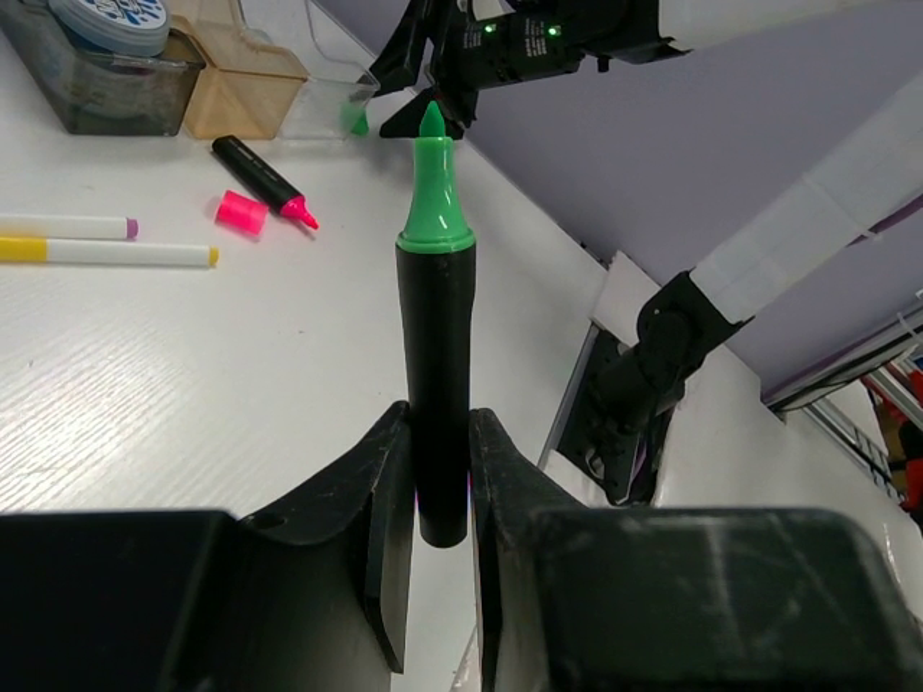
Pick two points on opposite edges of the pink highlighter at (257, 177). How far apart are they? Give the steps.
True size ~ 9.8 cm
Opposite edges: (215, 140), (316, 228)
Size in pixels = sqrt((316 - 215)**2 + (228 - 140)**2) = 134 px
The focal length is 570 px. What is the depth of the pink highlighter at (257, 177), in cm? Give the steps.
Depth = focal length * true size / size in pixels = 570 * 9.8 / 134 = 41.7 cm
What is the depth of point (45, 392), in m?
0.266
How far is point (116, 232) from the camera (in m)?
0.330
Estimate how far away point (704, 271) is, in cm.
42.5
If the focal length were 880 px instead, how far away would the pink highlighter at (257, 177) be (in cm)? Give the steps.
Depth = focal length * true size / size in pixels = 880 * 9.8 / 134 = 64.4 cm
